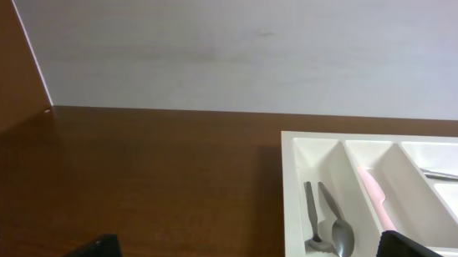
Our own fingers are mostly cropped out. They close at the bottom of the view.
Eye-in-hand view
What is the remaining forward travel for the fingers to reach the tray at (x=437, y=209)?
(1) 12.1 inches (2) 3.7 inches (3) 6.7 inches (4) 21.8 inches
3
Horizontally speaking, is the pale pink utensil at (x=376, y=193) right of the tool tip?
(1) Yes (2) No
1
how far is the tray at (x=437, y=209) off the gripper centerline, left or right?
(1) right by 8.2 inches (2) left by 8.2 inches
1
How far does the TCP still need to travel forward to reach the level of the spoon at (x=343, y=229)?
(1) 6.5 inches (2) 2.2 inches (3) 3.7 inches
1
What is the forward (approach-axis) distance from the jaw tips to the pale pink utensil at (x=376, y=193)?
(1) 4.5 inches (2) 9.6 inches (3) 20.4 inches
2
What lateral correction lines the TCP up with the spoon at (x=343, y=229)?
(1) right by 4.1 inches (2) left by 4.1 inches
1
